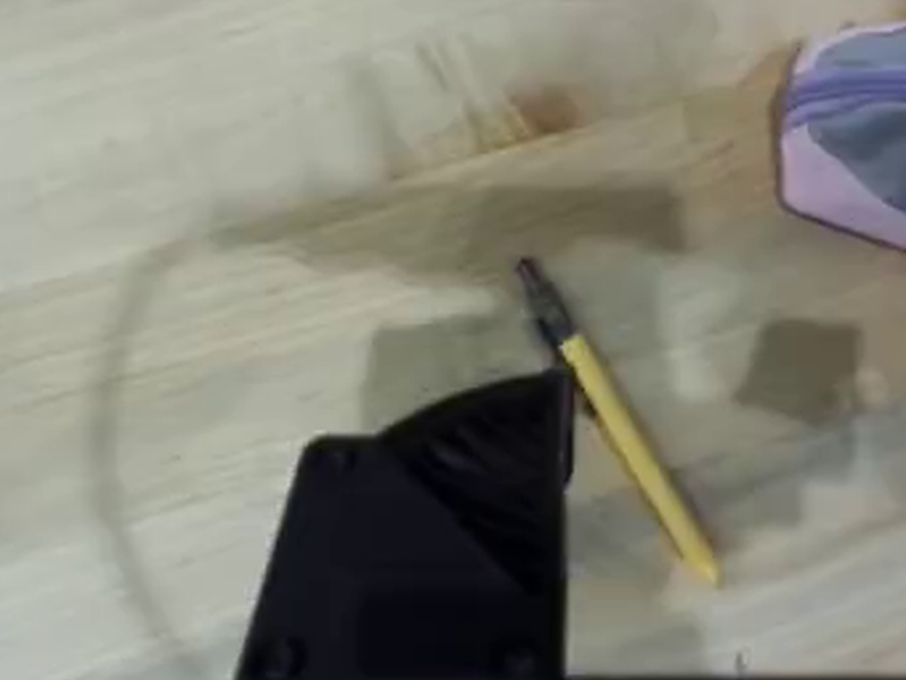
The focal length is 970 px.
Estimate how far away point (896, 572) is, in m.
0.40
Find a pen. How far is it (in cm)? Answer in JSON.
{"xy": [617, 423], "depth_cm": 37.2}
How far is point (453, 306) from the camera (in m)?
0.37
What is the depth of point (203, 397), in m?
0.35
